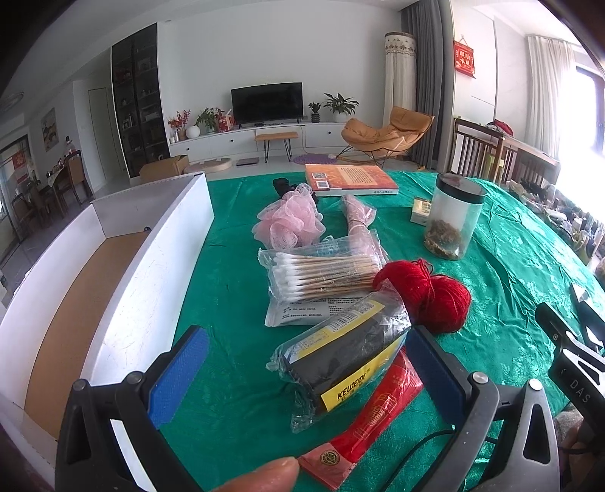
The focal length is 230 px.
foreground pick, the surface at (448, 149) vs the surface at (376, 366) = The surface at (376, 366)
depth of the surface at (117, 170) = 266.7 centimetres
depth order the surface at (412, 196) vs the surface at (245, 322) - farther = The surface at (412, 196)
